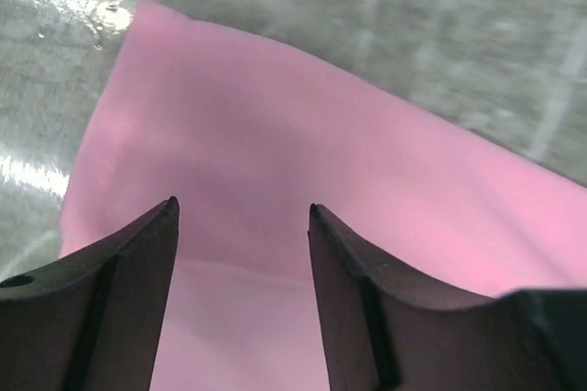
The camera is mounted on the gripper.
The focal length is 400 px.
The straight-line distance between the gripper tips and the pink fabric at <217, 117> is 1.8 inches.
